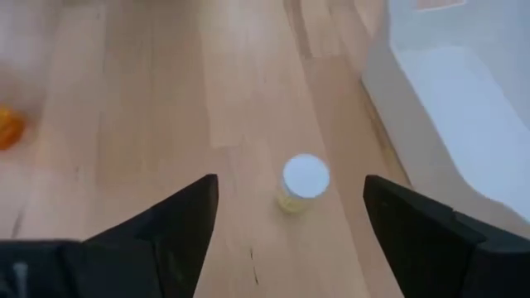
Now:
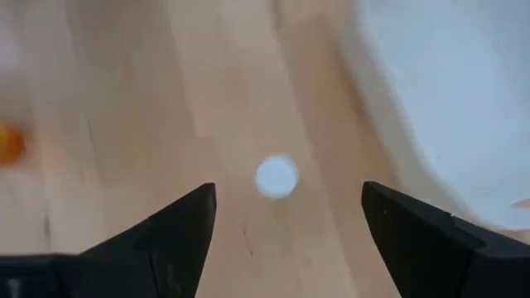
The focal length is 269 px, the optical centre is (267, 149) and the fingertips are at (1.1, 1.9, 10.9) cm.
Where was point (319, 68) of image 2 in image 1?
[341, 97]
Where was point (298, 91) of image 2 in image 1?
[320, 115]
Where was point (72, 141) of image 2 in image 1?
[77, 137]
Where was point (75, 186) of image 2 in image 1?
[66, 183]
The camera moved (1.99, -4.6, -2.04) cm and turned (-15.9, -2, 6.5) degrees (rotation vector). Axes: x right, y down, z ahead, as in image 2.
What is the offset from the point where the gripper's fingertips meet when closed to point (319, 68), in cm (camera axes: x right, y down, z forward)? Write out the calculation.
In image 1: (341, 97)
Lens distortion: small
With the camera's turn undone = (341, 97) rotated by (15.9, 2, -6.5) degrees = (348, 2)
Parallax in y = 2 - 68 = -66 px
Pixels from centre = 2 - 149 = -147 px
Depth = (focal length * move down - pixels from centre * move ahead) / parallax = (269 * (-4.6) - (-147) * (-2.04)) / (-66) = (-1237.4 - 299.88) / (-66) = -1537.28 / (-66) = 23.3 cm
Right of the camera = (x - centre x) * depth / focal length = (319 - 267) * 23.3 / 269 = 4.5 cm
Down from the camera = (y - centre y) * depth / focal length = (68 - 149) * 23.3 / 269 = -7.0 cm
From the fingertips = (right, down, depth) - fingertips = (4.5, -7.0, 23.3) - (1.1, 1.9, 10.9) = (3.4, -8.9, 12.4) cm
Between the fingers? no
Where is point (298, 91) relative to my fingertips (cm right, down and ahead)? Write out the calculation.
In image 1: (320, 115)
Lens distortion: small
With the camera's turn undone = (320, 115) rotated by (15.9, 2, -6.5) degrees = (326, 27)
Parallax in y = 27 - 91 = -64 px
Pixels from centre = 27 - 149 = -122 px
Depth = (focal length * move down - pixels from centre * move ahead) / parallax = (269 * (-4.6) - (-122) * (-2.04)) / (-64) = (-1237.4 - 248.88) / (-64) = -1486.28 / (-64) = 23.2 cm
Right of the camera = (x - centre x) * depth / focal length = (298 - 267) * 23.2 / 269 = 2.7 cm
Down from the camera = (y - centre y) * depth / focal length = (91 - 149) * 23.2 / 269 = -5.0 cm
From the fingertips = (right, down, depth) - fingertips = (2.7, -5.0, 23.2) - (1.1, 1.9, 10.9) = (1.6, -6.9, 12.3) cm
Between the fingers? no
